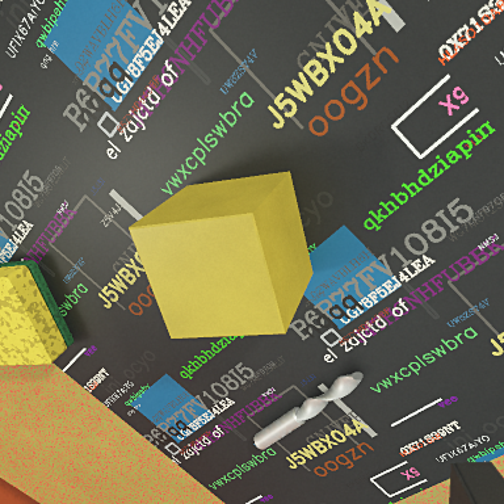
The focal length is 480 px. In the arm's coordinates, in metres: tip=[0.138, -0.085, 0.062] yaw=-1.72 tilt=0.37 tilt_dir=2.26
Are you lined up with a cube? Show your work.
Cube: at (226, 257)
Spot straight below the gripper: (342, 208)
Error right in the picture ~ -0.039 m
Error up in the picture ~ -0.003 m
Picture right, in the arm's axes = (cos(yaw), sin(yaw)) = (cos(-1.72), sin(-1.72)) = (-0.149, -0.989)
Picture up, in the arm's axes = (-sin(yaw), cos(yaw)) = (0.989, -0.149)
Move = error right * picture right + error up * picture up = -0.039 * (-0.149, -0.989) + (-0.003) * (0.989, -0.149) = (0.003, 0.039) m
Target = tip + move = (0.138, -0.085) + (0.003, 0.039) = (0.141, -0.046) m
Length of the move = sqrt(0.003**2 + 0.039**2) = 0.039 m
Lined up (within 0.02 m)? 0.039 >= 0.02, so no
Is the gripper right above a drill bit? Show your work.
Drill bit: at (306, 411)
Spot straight below the gripper: (342, 208)
Error right in the picture ~ -0.018 m
Error up in the picture ~ -0.130 m
Picture right, in the arm's axes = (cos(yaw), sin(yaw)) = (cos(-1.72), sin(-1.72)) = (-0.149, -0.989)
Picture up, in the arm's axes = (-sin(yaw), cos(yaw)) = (0.989, -0.149)
Move = error right * picture right + error up * picture up = -0.018 * (-0.149, -0.989) + (-0.130) * (0.989, -0.149) = (-0.126, 0.037) m
Target = tip + move = (0.138, -0.085) + (-0.126, 0.037) = (0.012, -0.048) m
Length of the move = sqrt((-0.126)**2 + 0.037**2) = 0.131 m
Lined up (within 0.02 m)? 0.131 >= 0.02, so no
